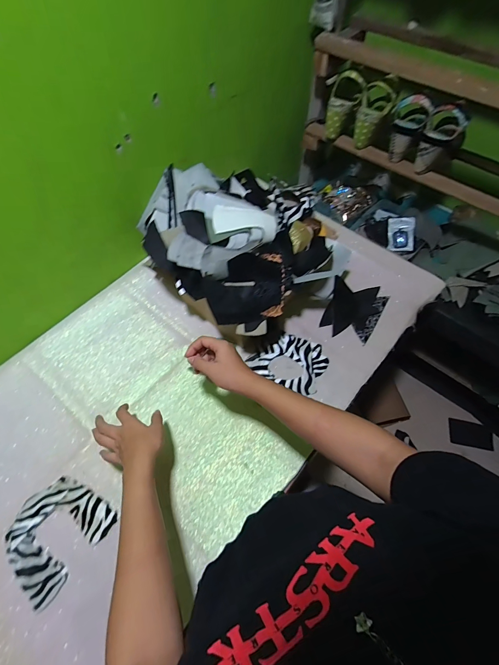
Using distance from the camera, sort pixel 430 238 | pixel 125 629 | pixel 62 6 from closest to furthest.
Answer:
pixel 125 629 < pixel 62 6 < pixel 430 238

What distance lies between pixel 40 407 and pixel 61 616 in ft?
1.11

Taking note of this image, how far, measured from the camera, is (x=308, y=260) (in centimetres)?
64.3

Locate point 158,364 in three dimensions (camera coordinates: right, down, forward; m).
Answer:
(-0.194, 0.069, 0.672)

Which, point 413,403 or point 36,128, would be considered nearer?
point 36,128

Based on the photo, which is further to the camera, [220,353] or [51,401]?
[51,401]

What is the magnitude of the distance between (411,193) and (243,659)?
1.28m

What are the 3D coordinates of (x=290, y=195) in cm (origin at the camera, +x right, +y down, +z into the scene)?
(8.9, -29.6, 67.6)

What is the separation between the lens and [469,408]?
4.205 feet

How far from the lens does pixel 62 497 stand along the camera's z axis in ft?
1.75

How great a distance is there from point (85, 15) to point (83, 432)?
2.181ft

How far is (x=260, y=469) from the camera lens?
0.57 metres

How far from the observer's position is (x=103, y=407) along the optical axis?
62.0 centimetres

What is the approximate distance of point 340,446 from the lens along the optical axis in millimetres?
383

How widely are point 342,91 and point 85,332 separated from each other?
0.96 metres

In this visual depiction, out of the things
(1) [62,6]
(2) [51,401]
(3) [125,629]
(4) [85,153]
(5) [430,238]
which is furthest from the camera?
(5) [430,238]

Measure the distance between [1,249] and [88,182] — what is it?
192mm

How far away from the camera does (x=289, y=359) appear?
2.197ft

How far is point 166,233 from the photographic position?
0.59 meters

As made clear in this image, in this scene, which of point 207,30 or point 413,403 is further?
point 413,403

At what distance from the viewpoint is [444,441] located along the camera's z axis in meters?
1.28

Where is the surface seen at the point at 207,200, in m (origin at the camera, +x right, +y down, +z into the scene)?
(-0.084, -0.259, 0.617)

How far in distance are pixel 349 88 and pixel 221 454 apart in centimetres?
102.3
